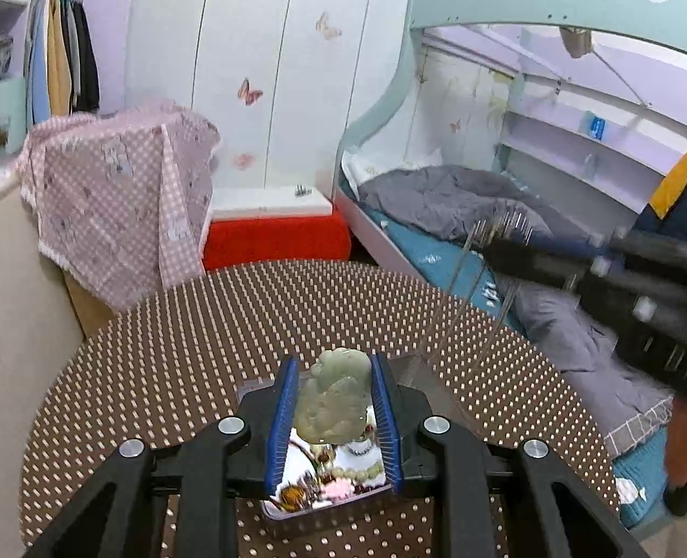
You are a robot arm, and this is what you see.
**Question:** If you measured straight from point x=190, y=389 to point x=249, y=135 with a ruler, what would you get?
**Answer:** 1.47m.

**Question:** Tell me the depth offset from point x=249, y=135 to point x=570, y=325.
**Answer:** -0.78m.

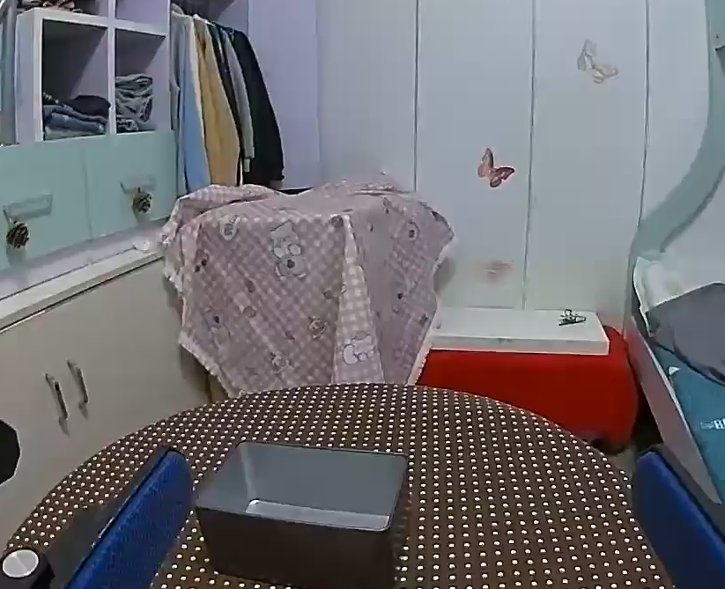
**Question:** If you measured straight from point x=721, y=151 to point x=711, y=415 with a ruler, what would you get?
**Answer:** 1.00m.

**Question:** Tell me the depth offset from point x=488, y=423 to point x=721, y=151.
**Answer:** 0.93m.

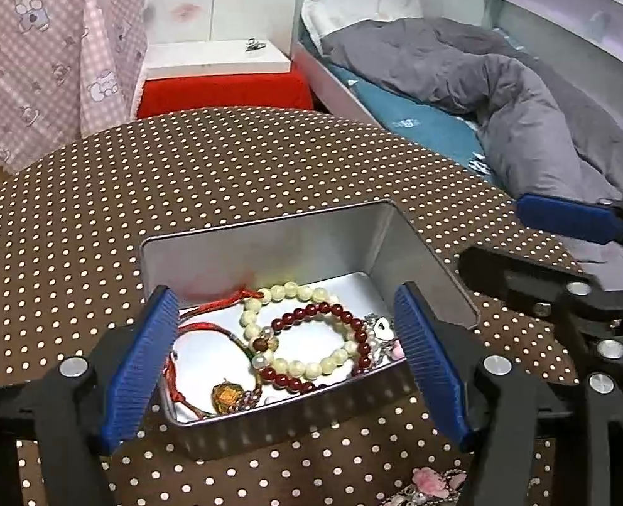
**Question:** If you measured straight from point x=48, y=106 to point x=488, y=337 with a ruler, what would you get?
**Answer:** 0.97m.

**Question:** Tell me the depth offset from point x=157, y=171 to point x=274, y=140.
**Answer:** 0.05m.

